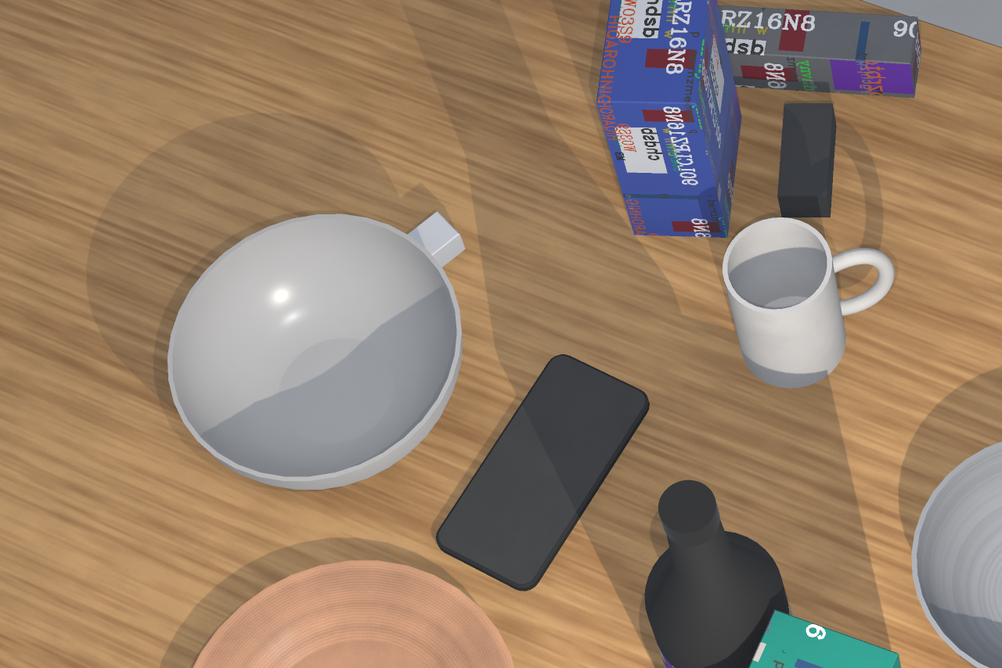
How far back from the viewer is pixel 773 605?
171.5cm

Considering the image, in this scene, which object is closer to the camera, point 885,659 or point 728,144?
point 885,659

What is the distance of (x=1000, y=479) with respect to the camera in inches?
74.82

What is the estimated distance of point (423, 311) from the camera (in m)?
2.04

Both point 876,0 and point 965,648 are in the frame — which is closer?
point 965,648

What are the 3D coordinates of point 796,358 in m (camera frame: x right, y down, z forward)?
(0.182, 0.015, 1.956)

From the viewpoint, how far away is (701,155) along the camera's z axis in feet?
6.43

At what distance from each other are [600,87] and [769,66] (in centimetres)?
18.9

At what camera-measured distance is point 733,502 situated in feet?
6.43

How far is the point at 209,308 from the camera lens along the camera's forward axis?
80.24 inches

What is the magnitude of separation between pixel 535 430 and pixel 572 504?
0.06 meters

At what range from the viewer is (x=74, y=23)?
2.22 metres

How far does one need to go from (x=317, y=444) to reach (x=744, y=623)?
416 mm

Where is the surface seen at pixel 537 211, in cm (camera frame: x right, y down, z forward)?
(2.4, -8.0, 208.3)

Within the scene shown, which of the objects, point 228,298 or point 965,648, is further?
point 228,298

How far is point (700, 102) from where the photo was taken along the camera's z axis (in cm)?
191.9

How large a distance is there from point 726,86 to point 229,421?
1.252 ft
